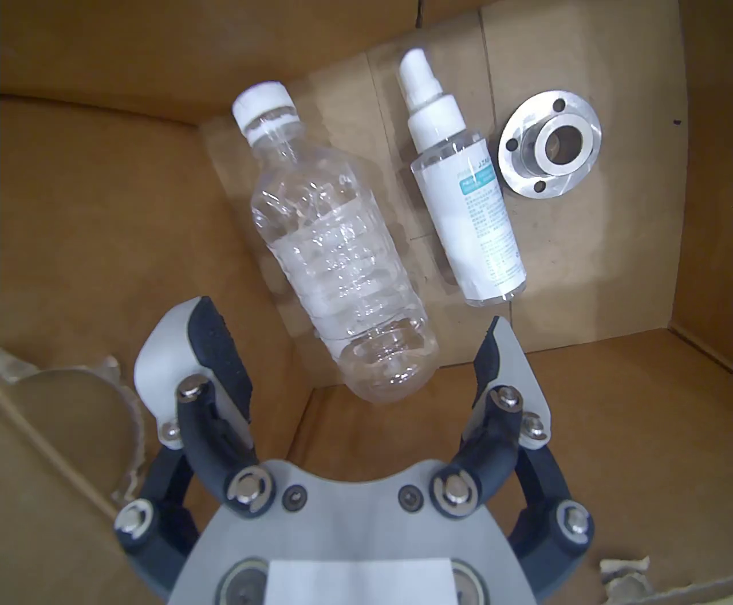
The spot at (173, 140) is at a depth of 16 centimeters.
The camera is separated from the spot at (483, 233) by 15 centimeters.
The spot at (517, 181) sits 16 centimeters from the camera.
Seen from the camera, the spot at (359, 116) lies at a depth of 16 centimeters.
